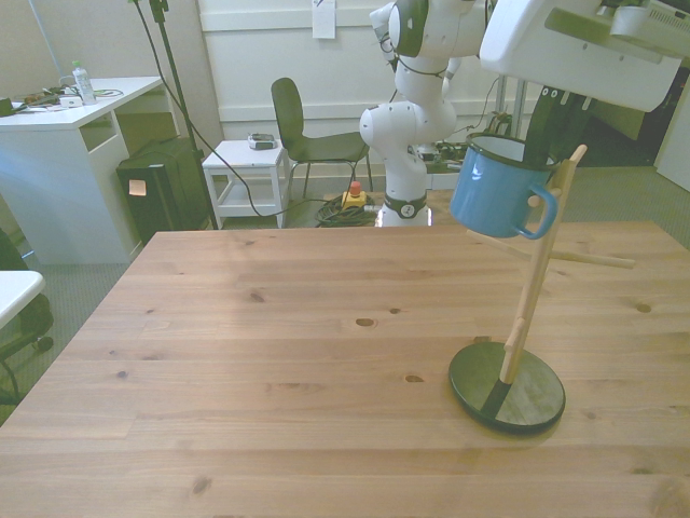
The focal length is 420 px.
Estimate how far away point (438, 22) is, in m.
0.72
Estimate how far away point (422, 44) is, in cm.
74.1
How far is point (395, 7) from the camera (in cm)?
73.5
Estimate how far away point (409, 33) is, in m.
0.72
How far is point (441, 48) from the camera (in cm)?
75.0
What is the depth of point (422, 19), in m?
0.71
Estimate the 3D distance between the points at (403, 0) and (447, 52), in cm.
11.8
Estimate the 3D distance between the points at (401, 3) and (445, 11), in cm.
7.6
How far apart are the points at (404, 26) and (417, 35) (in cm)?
2.7
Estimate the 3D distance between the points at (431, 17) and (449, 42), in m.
0.05
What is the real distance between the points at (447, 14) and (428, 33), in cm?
4.2
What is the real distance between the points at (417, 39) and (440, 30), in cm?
4.0
